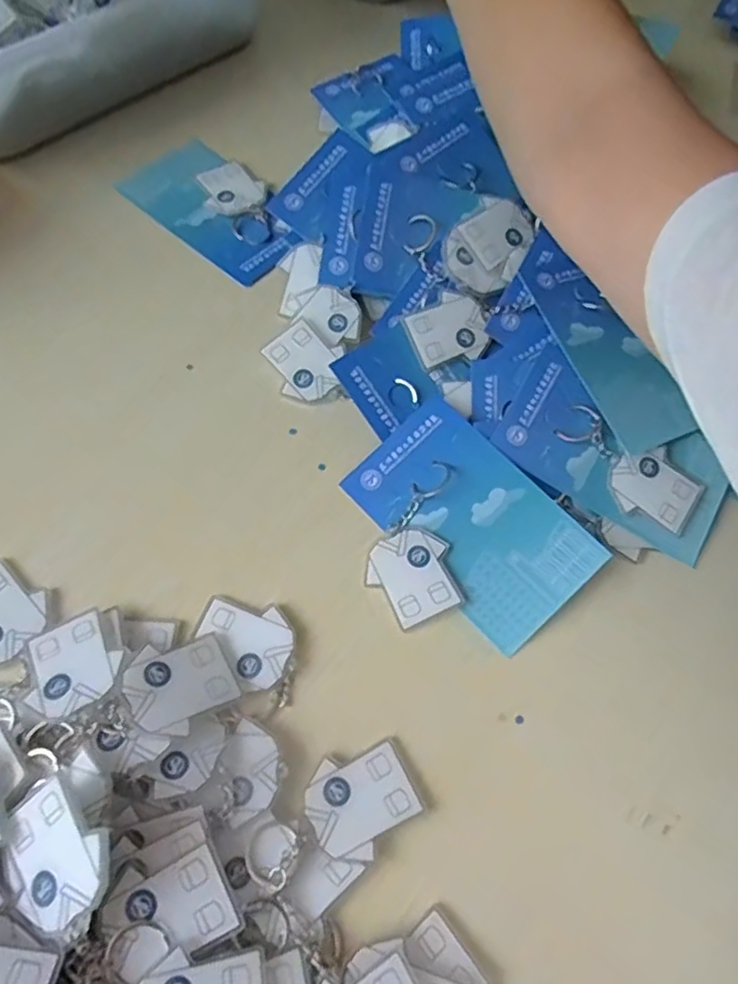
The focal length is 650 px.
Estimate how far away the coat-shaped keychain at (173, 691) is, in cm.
30.9
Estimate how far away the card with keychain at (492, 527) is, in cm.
35.8
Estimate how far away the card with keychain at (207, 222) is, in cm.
47.0
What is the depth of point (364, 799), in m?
0.30
